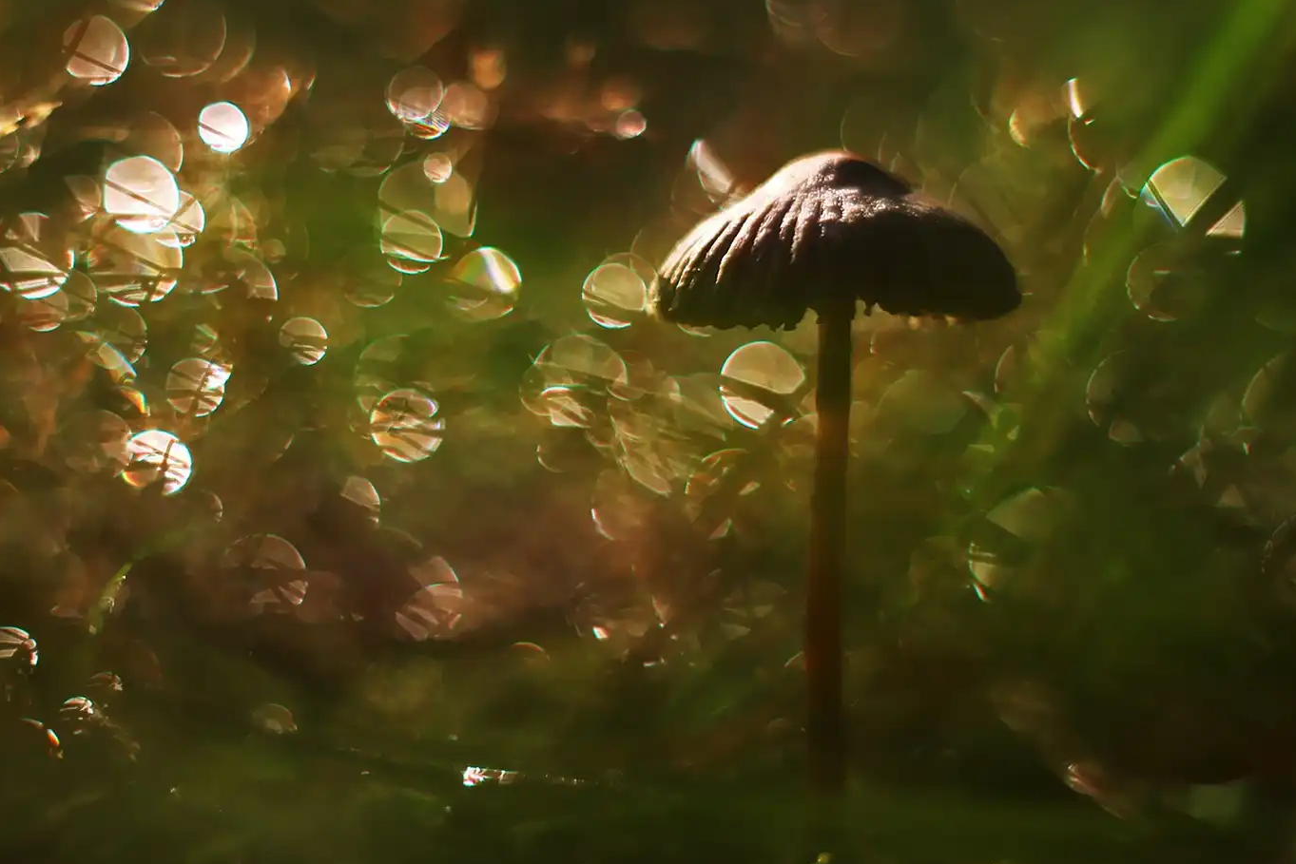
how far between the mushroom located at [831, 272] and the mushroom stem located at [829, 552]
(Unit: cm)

1.7cm

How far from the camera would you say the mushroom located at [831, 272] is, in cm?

8.3cm

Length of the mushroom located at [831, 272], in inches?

1.5in

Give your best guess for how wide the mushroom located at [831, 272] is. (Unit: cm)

2.1cm

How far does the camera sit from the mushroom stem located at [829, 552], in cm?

8.7cm

